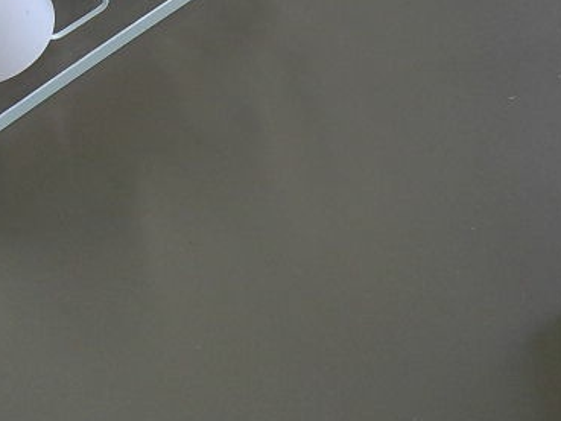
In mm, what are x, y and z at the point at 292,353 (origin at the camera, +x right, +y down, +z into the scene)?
(7, 82, 412)

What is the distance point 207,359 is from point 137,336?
0.043m

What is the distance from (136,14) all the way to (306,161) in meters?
0.148

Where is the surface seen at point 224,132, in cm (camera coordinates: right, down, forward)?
(-3.5, -4.8, 43.5)

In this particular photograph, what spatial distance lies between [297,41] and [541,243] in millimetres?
191

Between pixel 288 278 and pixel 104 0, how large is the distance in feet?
0.701

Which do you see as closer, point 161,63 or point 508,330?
point 508,330

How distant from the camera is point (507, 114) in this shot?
426mm

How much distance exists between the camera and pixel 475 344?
40.7 centimetres

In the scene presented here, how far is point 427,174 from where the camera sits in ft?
1.389

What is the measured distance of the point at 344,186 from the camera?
0.425 meters

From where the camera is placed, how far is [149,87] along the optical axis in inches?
17.43

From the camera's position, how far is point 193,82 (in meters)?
0.441

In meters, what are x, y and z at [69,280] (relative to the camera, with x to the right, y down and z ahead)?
(-0.126, 0.042, 0.426)

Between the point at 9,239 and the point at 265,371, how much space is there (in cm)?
17.4

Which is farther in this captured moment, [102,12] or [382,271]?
[102,12]

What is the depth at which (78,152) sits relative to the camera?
1.438ft

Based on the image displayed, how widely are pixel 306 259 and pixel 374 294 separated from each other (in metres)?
0.044

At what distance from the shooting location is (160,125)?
17.25 inches

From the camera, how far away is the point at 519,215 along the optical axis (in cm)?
41.6
